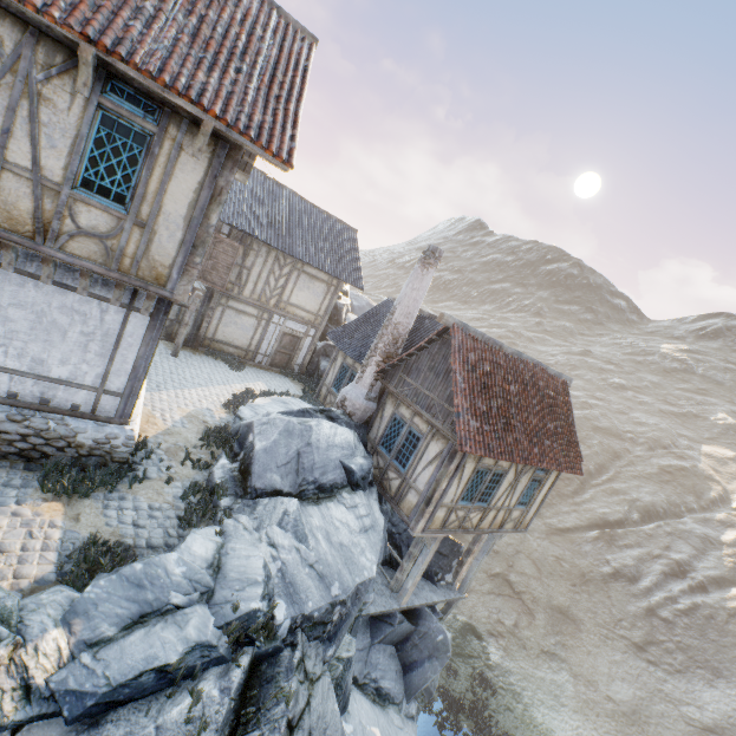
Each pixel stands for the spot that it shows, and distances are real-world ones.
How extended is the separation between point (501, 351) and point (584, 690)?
2103 centimetres

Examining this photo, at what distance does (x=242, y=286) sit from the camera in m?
17.7

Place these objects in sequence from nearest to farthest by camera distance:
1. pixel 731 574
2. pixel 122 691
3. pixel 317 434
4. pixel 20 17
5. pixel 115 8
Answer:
pixel 122 691 → pixel 20 17 → pixel 115 8 → pixel 317 434 → pixel 731 574

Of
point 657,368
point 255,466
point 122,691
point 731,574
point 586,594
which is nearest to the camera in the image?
point 122,691

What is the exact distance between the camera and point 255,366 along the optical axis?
19282 mm

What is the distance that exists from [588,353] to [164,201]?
80029mm

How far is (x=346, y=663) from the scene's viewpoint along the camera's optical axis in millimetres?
8813

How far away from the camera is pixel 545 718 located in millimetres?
18744

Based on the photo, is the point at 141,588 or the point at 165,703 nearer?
the point at 165,703

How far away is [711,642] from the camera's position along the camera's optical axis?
23.9m

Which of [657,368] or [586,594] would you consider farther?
[657,368]

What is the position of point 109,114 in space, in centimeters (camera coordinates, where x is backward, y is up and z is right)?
(-567, 384, -391)

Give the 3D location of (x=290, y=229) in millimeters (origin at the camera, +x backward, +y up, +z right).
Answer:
(-18321, 6724, -3802)

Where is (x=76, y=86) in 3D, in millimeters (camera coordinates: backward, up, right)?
(-5414, 4060, -4216)

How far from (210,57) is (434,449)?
10172mm

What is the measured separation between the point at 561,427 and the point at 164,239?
14.1 m

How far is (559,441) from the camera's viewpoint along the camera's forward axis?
13.9 m

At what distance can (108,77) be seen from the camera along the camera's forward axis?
552cm

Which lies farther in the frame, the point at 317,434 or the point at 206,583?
the point at 317,434

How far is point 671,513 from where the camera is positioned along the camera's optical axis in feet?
114

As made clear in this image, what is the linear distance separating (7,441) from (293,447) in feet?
18.9

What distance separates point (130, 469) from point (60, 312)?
3.42m

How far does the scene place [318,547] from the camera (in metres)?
8.13
